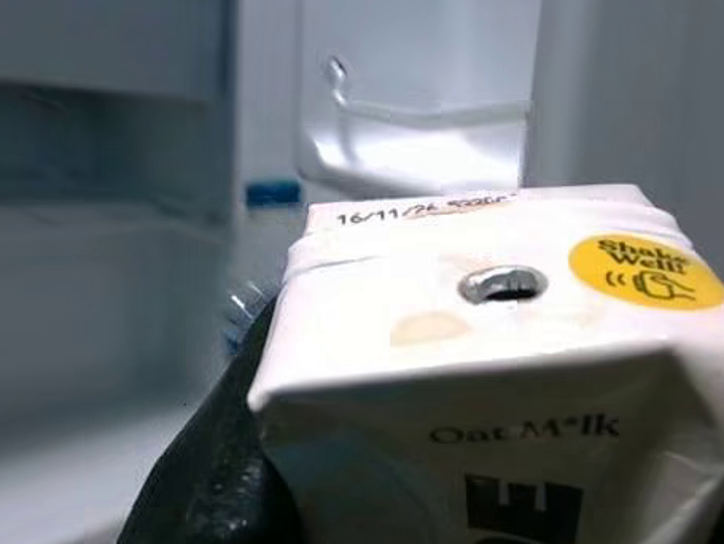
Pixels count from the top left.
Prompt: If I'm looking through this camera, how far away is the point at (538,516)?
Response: 58 millimeters

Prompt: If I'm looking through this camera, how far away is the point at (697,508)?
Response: 55 millimeters

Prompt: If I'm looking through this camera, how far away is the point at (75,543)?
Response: 409 millimeters

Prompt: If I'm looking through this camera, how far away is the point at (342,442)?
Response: 57 millimeters

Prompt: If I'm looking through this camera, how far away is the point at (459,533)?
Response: 61 millimeters

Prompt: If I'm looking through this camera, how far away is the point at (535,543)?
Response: 60 millimeters

